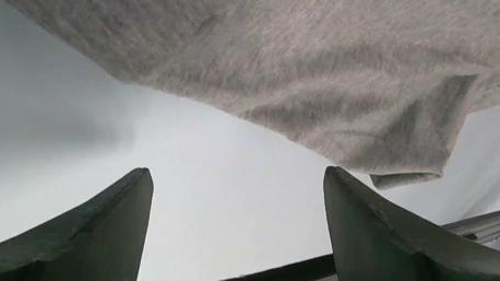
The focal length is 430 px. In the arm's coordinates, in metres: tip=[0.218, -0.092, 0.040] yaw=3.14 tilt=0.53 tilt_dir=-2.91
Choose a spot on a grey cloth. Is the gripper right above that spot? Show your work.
Grey cloth: at (349, 6)
Going straight down, the gripper lands at: (191, 118)
Offset right in the picture: about 0.069 m
Offset up in the picture: about 0.032 m
Picture right, in the arm's axes = (cos(yaw), sin(yaw)) = (cos(3.14), sin(3.14)) = (-1.000, 0.002)
Picture up, in the arm's axes = (-sin(yaw), cos(yaw)) = (-0.002, -1.000)
Move = offset right * picture right + offset up * picture up = 0.069 * (-1.000, 0.002) + 0.032 * (-0.002, -1.000) = (-0.069, -0.032) m
Goal = tip + move = (0.218, -0.092) + (-0.069, -0.032) = (0.149, -0.124) m
Length of the move = sqrt((-0.069)^2 + (-0.032)^2) = 0.076 m
Lined up (within 0.02 m)? 0.076 >= 0.02, so no
